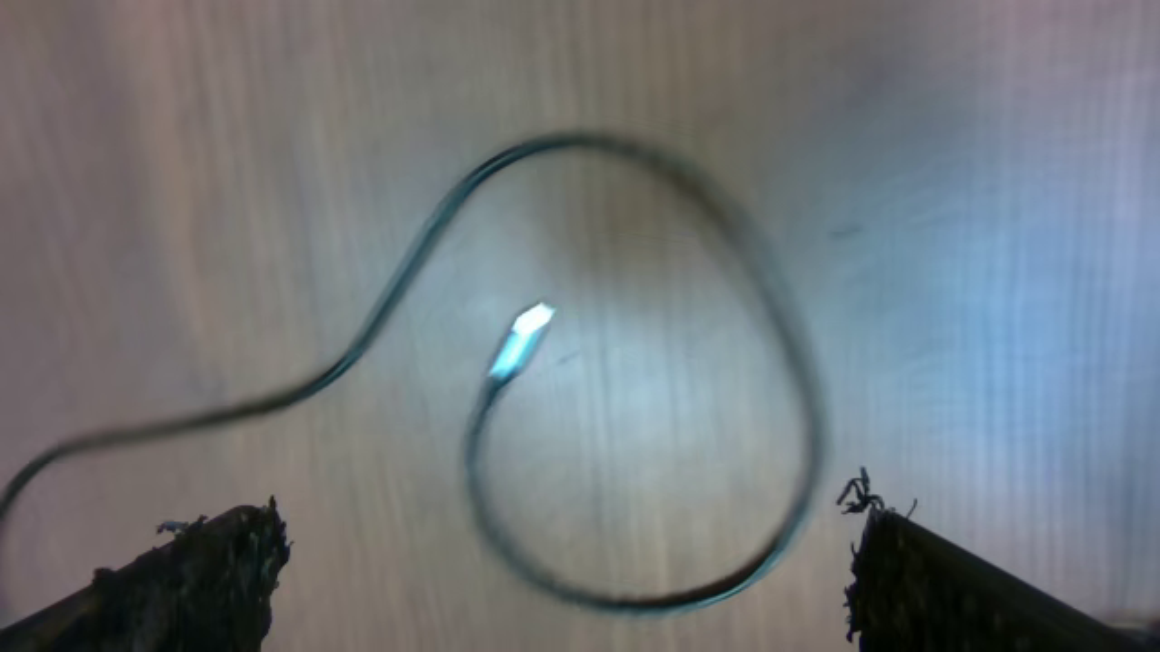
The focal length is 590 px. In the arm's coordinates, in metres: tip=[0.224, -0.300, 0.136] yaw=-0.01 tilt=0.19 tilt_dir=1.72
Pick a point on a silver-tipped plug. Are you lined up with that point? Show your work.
Silver-tipped plug: pixel (530, 325)
Where the gripper would land: (587, 326)
Gap right in the picture ≈ -0.022 m
Gap up in the picture ≈ 0.000 m
Picture right, in the arm's axes = (cos(yaw), sin(yaw)) = (cos(-0.01), sin(-0.01)) = (1.000, -0.010)
Picture up, in the arm's axes = (-sin(yaw), cos(yaw)) = (0.010, 1.000)
Move = gap right × picture right + gap up × picture up = -0.022 × (1.000, -0.010) + 0.000 × (0.010, 1.000) = (-0.022, 0.000) m
Target = tip + move = (0.224, -0.300) + (-0.022, 0.000) = (0.202, -0.300) m
Distance to move = √((-0.022)² + 0.000²) = 0.022 m
Lined up (within 0.02 m)? 0.022 ≥ 0.02, so no
